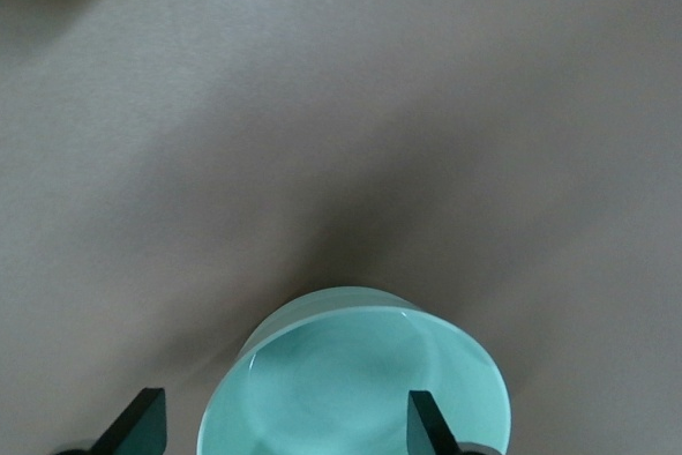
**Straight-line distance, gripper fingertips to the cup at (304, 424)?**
Close to 5.3 centimeters.

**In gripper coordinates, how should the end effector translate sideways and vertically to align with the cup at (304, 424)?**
Move the gripper 0.4 centimeters right and 3.2 centimeters down.

